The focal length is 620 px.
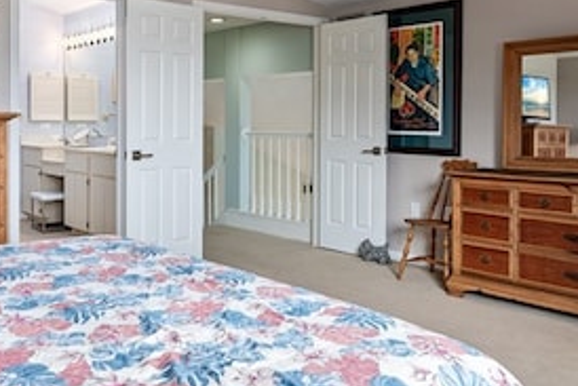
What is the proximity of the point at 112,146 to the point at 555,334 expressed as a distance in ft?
13.5

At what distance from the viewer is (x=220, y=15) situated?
5.11 metres

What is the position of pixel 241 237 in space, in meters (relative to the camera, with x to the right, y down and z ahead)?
(-0.51, 0.43, 6.35)

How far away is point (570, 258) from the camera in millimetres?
3980

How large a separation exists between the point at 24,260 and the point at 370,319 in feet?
4.07

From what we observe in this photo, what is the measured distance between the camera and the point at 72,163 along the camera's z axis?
5.91 meters

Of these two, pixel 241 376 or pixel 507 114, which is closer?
pixel 241 376

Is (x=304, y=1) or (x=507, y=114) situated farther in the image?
(x=304, y=1)

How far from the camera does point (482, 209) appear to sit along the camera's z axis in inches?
172

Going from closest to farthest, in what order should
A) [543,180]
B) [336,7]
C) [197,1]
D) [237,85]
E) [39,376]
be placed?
[39,376] → [543,180] → [197,1] → [336,7] → [237,85]

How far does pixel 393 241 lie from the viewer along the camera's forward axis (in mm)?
5427

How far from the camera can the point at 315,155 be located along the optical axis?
19.2 feet

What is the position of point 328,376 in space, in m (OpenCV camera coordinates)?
(0.06, 0.34, 1.26)

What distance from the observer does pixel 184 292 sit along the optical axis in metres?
1.82

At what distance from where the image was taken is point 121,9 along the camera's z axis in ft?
14.4

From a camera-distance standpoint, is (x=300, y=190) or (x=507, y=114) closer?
(x=507, y=114)

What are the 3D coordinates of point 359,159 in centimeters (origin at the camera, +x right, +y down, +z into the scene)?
(57, -31, 549)

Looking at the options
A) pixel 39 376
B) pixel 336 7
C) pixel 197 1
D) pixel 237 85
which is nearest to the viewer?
pixel 39 376

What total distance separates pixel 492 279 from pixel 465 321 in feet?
1.92

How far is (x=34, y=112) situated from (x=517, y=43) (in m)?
4.95

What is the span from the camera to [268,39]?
22.5ft

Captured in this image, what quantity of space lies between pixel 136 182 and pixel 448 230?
227 centimetres

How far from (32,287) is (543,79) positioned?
12.6 feet
